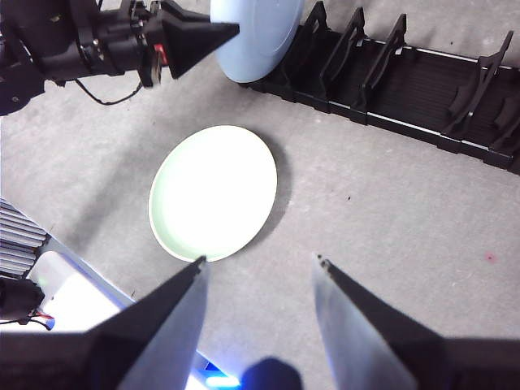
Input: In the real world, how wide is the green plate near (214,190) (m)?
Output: 0.200 meters
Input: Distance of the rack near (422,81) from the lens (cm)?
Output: 45.9 centimeters
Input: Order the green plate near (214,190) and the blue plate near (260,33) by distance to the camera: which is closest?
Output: the blue plate
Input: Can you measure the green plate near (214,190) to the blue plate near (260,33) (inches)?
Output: 8.8 inches
